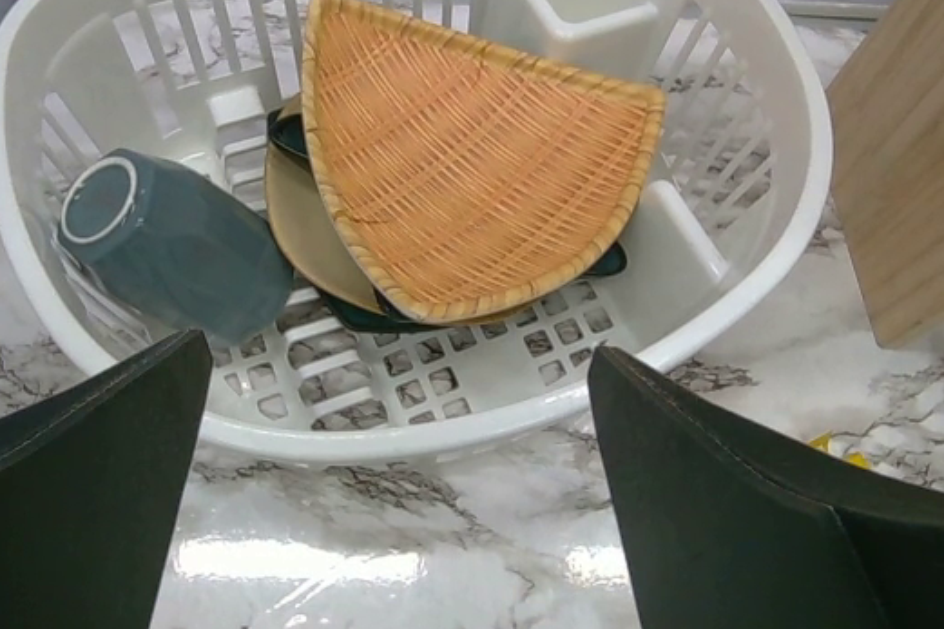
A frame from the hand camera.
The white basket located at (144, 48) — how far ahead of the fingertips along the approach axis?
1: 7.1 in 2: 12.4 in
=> 2
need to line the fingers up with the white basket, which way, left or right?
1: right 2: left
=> 2
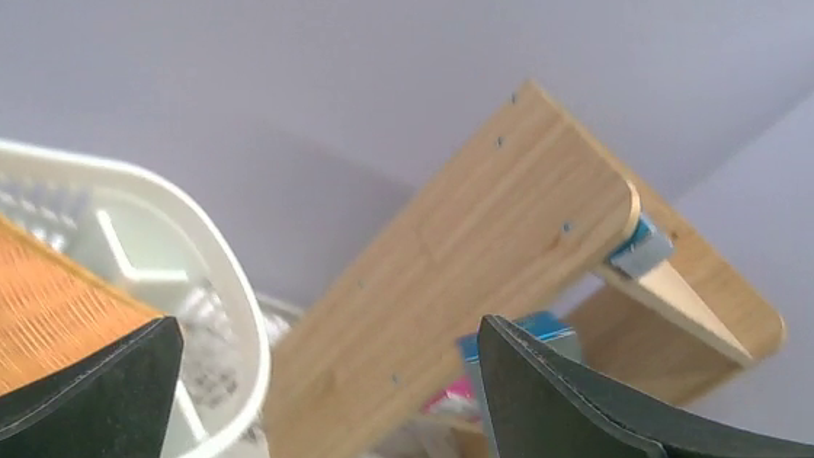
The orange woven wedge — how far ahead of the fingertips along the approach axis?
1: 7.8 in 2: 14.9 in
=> 1
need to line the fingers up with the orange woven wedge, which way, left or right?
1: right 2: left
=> 2
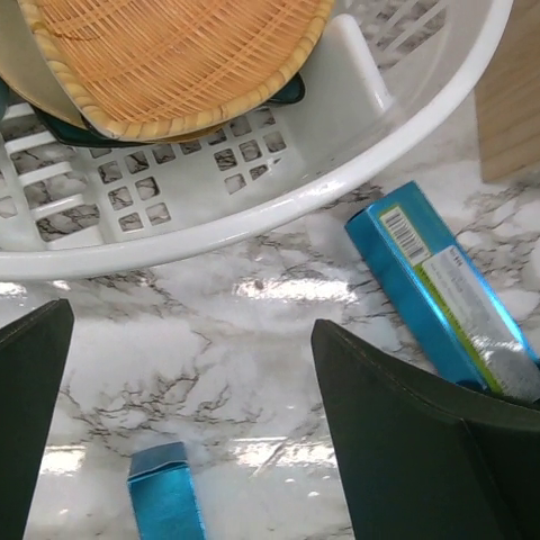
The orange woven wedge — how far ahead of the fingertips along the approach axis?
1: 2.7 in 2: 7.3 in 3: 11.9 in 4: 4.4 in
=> 2
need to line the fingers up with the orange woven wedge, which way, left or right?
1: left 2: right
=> 1
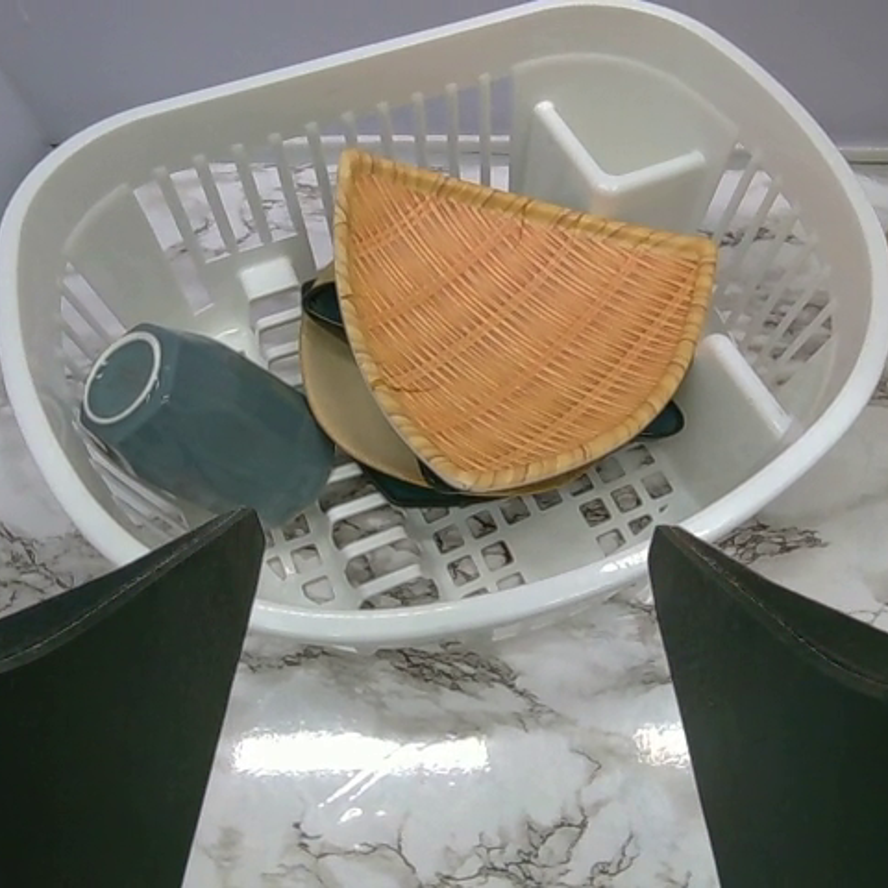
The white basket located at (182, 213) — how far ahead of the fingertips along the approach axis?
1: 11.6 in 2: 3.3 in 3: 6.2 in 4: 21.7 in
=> 1
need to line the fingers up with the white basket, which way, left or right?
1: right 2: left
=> 2
